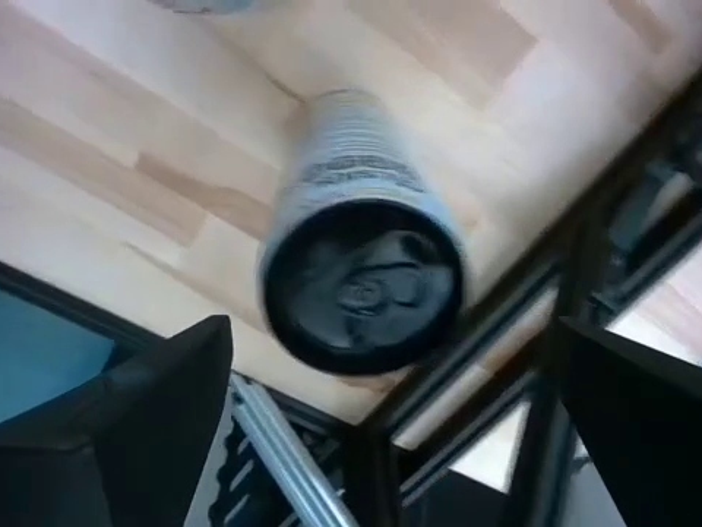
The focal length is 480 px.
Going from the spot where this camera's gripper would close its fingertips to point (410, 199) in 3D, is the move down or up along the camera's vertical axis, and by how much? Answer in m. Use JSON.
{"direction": "up", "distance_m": 0.034}

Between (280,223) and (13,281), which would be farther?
(13,281)

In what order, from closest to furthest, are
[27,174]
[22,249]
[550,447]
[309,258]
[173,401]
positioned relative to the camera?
[173,401] → [309,258] → [550,447] → [27,174] → [22,249]

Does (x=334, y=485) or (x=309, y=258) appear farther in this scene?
(x=334, y=485)

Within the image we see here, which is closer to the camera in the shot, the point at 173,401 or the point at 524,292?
the point at 173,401

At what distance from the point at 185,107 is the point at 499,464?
0.373 meters

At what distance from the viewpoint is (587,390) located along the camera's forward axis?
91mm

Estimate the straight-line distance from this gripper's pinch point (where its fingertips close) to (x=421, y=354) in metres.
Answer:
0.042

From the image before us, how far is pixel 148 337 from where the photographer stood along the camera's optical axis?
328 millimetres

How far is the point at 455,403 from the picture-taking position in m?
0.373

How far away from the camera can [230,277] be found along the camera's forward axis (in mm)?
311

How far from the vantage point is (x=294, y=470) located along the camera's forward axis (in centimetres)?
31.2

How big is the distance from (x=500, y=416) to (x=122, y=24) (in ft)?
1.164

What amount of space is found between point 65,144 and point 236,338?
0.160 meters

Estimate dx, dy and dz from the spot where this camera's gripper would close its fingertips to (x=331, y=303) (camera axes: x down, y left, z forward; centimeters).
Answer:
(-0.6, 1.8, 2.9)

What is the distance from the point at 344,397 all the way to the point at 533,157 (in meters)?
0.220

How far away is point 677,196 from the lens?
0.917 ft

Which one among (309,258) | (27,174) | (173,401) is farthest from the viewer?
(27,174)

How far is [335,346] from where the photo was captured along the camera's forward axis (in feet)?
0.476

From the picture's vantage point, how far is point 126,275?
1.011 ft

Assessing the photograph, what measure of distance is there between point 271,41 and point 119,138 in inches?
3.91

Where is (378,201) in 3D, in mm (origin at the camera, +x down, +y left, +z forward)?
(-16, -7, 124)

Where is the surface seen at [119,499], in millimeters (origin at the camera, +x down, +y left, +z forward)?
(32, 31, 64)

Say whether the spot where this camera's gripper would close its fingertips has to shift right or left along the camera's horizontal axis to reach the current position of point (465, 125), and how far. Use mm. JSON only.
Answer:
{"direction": "right", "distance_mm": 52}

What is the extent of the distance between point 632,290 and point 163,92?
0.307 metres

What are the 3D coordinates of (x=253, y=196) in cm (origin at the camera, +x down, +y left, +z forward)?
(-3.9, 5.7, 28.2)

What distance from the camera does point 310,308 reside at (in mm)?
139
